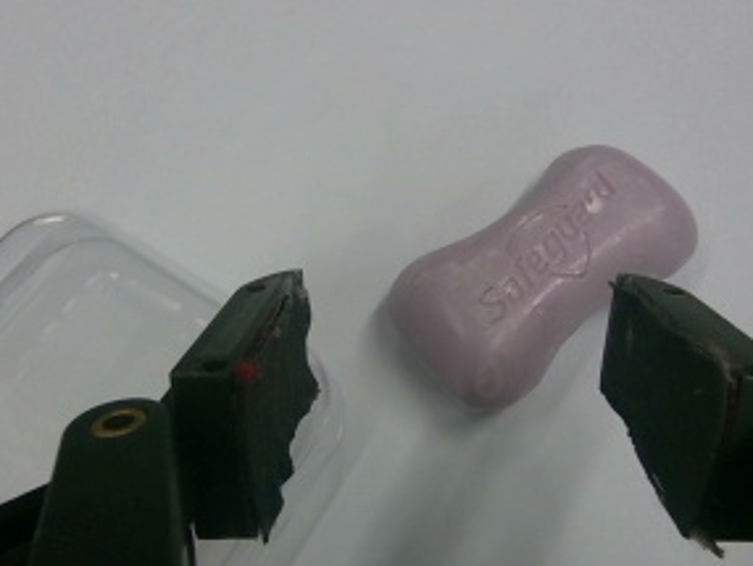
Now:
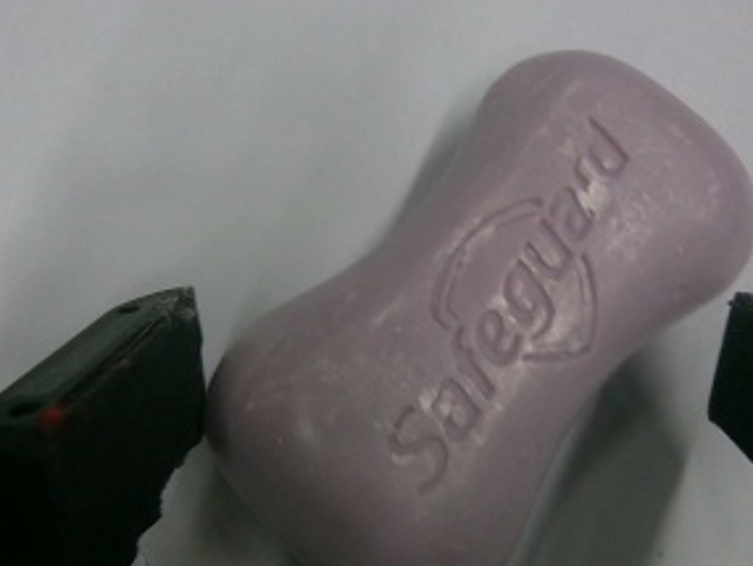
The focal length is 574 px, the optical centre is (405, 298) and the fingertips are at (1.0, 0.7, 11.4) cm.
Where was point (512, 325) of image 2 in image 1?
[544, 258]
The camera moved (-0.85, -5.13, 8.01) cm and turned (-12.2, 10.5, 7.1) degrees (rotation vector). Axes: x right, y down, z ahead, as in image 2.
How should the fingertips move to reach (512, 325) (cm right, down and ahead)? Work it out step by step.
Same point in image 1: (544, 258)
Lens distortion: small
With the camera's turn undone = (544, 258) rotated by (12.2, -10.5, -7.1) degrees = (426, 123)
Shift in y = 123 - 325 = -202 px
Pixels from centre = 123 - 298 = -175 px
Depth = (focal length * move down - pixels from centre * move ahead) / shift = (574 * (-5.13) - (-175) * 8.01) / (-202) = (-2944.62 - (-1401.75)) / (-202) = -1542.87 / (-202) = 7.6 cm
Right of the camera = (x - centre x) * depth / focal length = (512 - 405) * 7.6 / 574 = 1.4 cm
Down from the camera = (y - centre y) * depth / focal length = (325 - 298) * 7.6 / 574 = 0.4 cm
From the fingertips = (right, down, depth) - fingertips = (1.4, 0.4, 7.6) - (1.0, 0.7, 11.4) = (0.4, -0.3, -3.8) cm
Between the fingers? maybe
